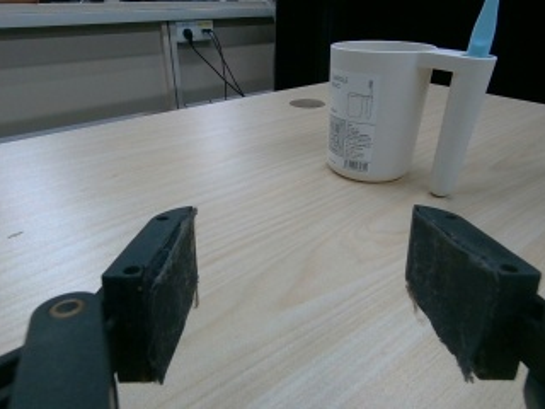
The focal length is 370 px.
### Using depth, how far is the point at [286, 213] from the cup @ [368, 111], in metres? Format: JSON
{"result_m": 0.093}

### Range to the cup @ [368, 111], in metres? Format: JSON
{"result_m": 0.262}

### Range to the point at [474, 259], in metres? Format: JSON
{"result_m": 0.072}

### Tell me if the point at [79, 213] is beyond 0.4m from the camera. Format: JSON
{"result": false}

